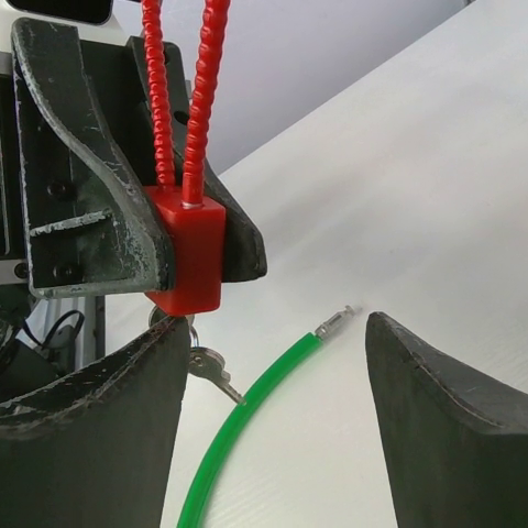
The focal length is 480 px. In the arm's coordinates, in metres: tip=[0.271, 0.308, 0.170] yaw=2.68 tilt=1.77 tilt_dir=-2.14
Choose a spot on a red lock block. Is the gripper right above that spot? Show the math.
Red lock block: pixel (193, 224)
Going straight down, the gripper lands at: (274, 321)
Offset right in the picture ≈ 0.000 m
Offset up in the picture ≈ -0.001 m
Picture right, in the arm's axes = (cos(yaw), sin(yaw)) = (cos(2.68), sin(2.68)) = (-0.895, 0.445)
Picture up, in the arm's axes = (-sin(yaw), cos(yaw)) = (-0.445, -0.895)
Move = offset right × picture right + offset up × picture up = 0.000 × (-0.895, 0.445) + (-0.001) × (-0.445, -0.895) = (0.000, 0.001) m
Goal = tip + move = (0.271, 0.308) + (0.000, 0.001) = (0.271, 0.309) m
Length of the move = √(0.000² + 0.001²) = 0.001 m
Lined up (within 0.02 m)? 0.001 < 0.02, so yes
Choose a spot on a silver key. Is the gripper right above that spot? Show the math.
Silver key: pixel (206, 362)
Going straight down, the gripper lands at: (274, 321)
Offset right in the picture ≈ -0.027 m
Offset up in the picture ≈ -0.004 m
Picture right, in the arm's axes = (cos(yaw), sin(yaw)) = (cos(2.68), sin(2.68)) = (-0.895, 0.445)
Picture up, in the arm's axes = (-sin(yaw), cos(yaw)) = (-0.445, -0.895)
Move = offset right × picture right + offset up × picture up = -0.027 × (-0.895, 0.445) + (-0.004) × (-0.445, -0.895) = (0.026, -0.008) m
Goal = tip + move = (0.271, 0.308) + (0.026, -0.008) = (0.297, 0.300) m
Length of the move = √(0.026² + (-0.008)²) = 0.027 m
Lined up (within 0.02 m)? 0.027 ≥ 0.02, so no
